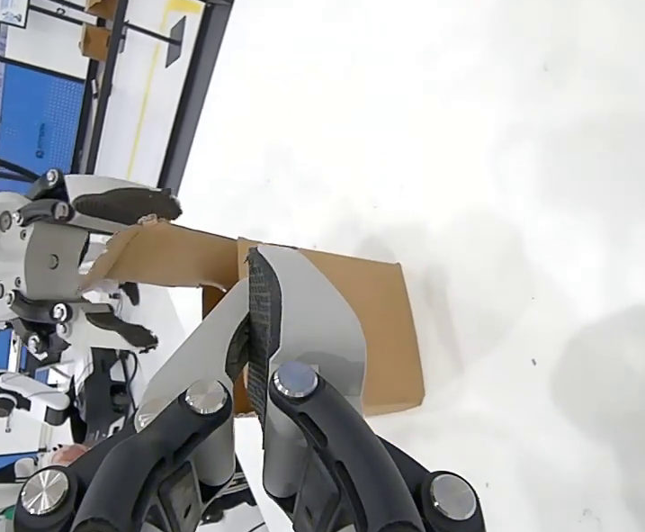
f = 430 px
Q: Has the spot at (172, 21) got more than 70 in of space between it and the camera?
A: Yes
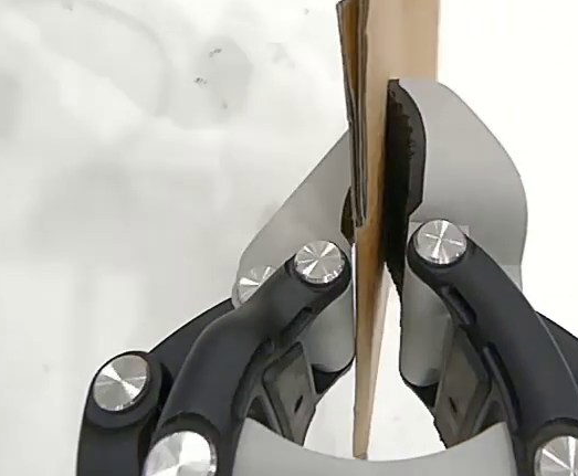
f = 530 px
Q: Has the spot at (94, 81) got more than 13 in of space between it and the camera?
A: No
